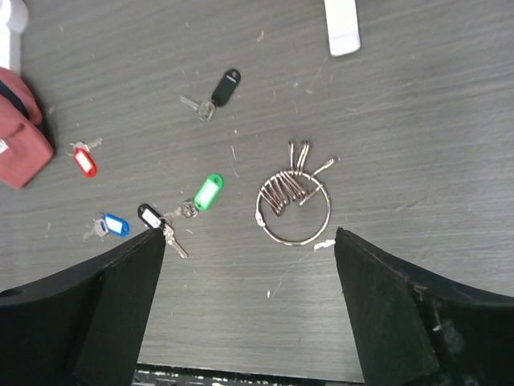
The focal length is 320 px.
### If this photo were mirrored left to right, would the red-tagged key near 81,156 end up on the left half?
no

### If a finger tracing straight across the picture must touch the blue-tagged key near 118,227 before the black-tagged key near 230,80, does it start from the right or left?
left

### Would someone who claims the red-tagged key near 81,156 lies right of the image centre be mistaken?
yes

